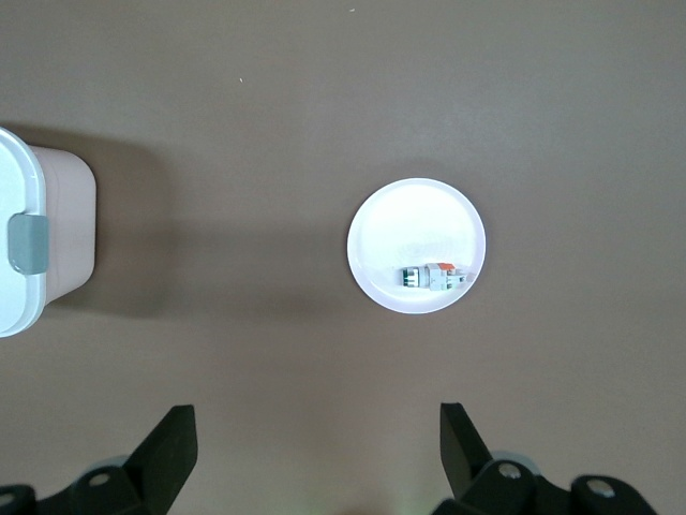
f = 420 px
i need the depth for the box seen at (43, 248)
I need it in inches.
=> About 17.7 in.
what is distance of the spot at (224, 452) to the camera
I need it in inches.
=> About 25.8 in.
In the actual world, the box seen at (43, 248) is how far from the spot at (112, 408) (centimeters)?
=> About 32.1 cm.
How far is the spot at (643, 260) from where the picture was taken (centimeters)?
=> About 56.4 cm.
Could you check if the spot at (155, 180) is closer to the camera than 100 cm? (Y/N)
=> Y.
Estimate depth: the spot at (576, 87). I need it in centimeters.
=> About 52.6 cm.
